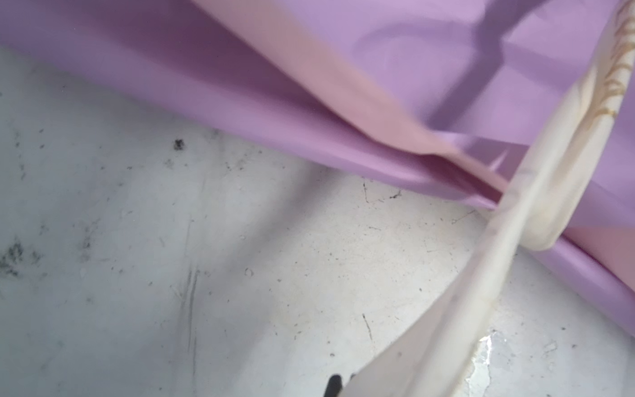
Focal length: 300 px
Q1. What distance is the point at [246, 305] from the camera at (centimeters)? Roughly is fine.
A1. 16 cm

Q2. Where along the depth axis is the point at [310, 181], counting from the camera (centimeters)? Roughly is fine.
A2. 16 cm

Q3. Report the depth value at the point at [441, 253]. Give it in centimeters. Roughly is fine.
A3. 16 cm

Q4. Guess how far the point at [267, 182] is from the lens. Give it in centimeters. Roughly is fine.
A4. 17 cm

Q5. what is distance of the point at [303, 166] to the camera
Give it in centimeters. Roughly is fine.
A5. 17 cm

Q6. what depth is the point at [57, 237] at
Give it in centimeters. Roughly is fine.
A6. 17 cm

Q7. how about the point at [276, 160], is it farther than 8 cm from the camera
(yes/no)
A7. Yes

